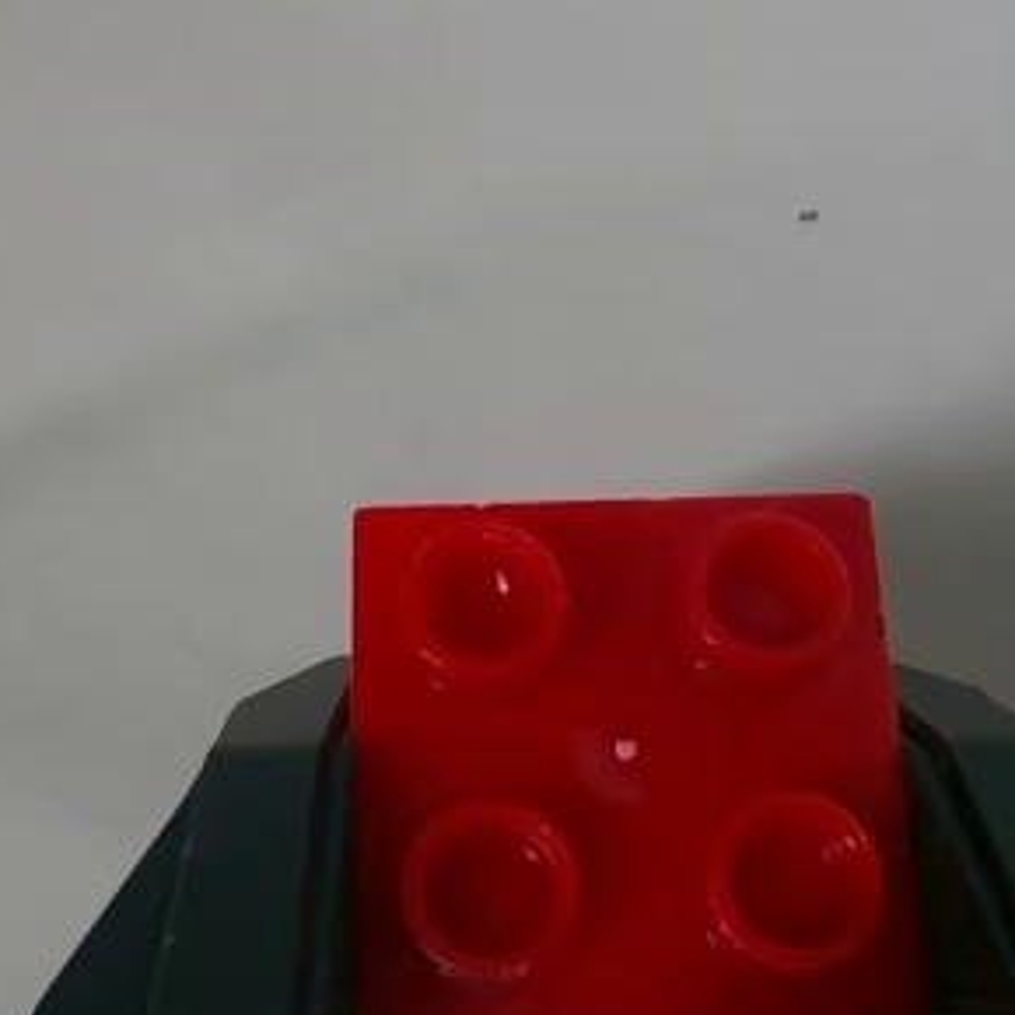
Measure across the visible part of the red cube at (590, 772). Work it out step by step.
Real span ≈ 3.0 cm
Edges: (359, 779), (902, 763)
Apparent span = √((902 − 359)² + (779 − 763)²) = 543 px
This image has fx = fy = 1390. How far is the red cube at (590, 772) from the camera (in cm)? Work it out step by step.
Distance = focal length × real span / apparent span = 1390 × 3.0 / 543 = 7.7 cm
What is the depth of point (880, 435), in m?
0.115
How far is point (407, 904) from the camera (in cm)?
7.3
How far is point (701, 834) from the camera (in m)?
0.074
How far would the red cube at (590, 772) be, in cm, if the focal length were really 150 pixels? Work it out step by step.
Distance = focal length × real span / apparent span = 150 × 3.0 / 543 = 0.8 cm
